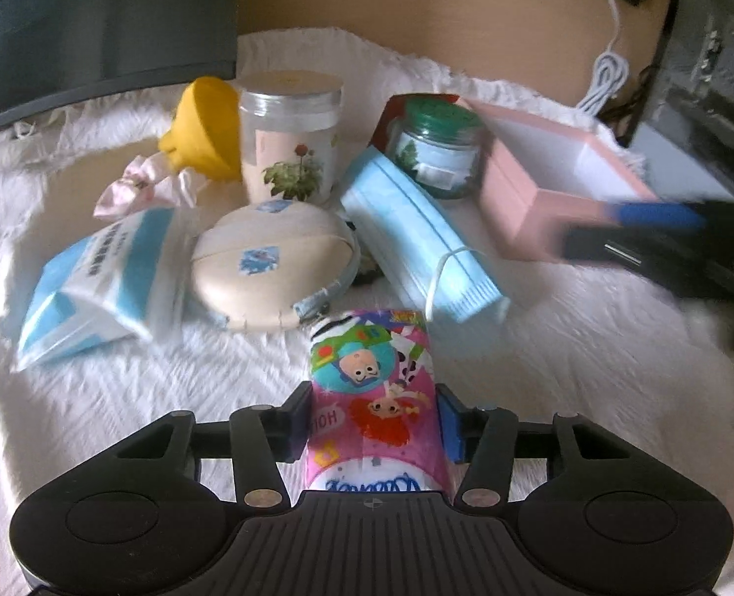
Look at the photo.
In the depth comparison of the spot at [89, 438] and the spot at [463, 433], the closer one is the spot at [463, 433].
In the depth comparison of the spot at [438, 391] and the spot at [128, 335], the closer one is the spot at [438, 391].
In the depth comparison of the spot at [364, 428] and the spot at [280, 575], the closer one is the spot at [280, 575].
